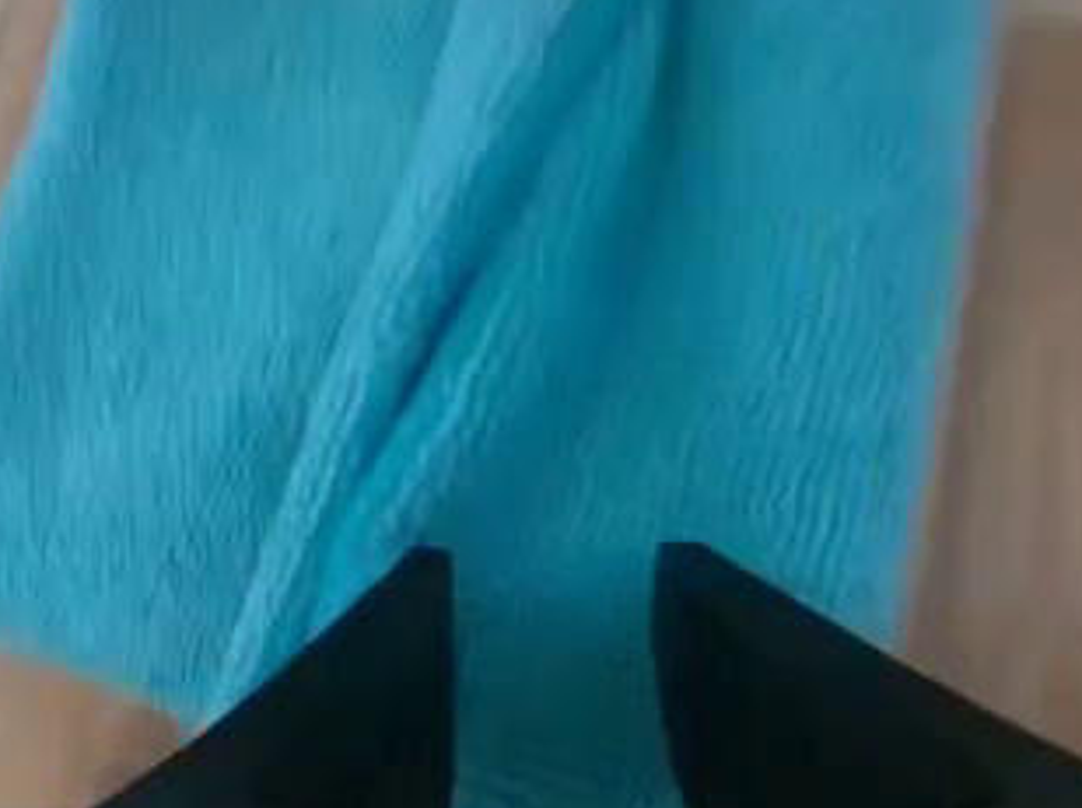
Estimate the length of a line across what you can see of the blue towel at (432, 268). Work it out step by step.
Actual size ≈ 11.3 cm
Edge pixels: (9, 194), (944, 359)
Size in the image = √((944 - 9)² + (359 - 194)²) = 949 px
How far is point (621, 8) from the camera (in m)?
0.127
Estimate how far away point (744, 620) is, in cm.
8.6
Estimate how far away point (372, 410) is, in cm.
11.7
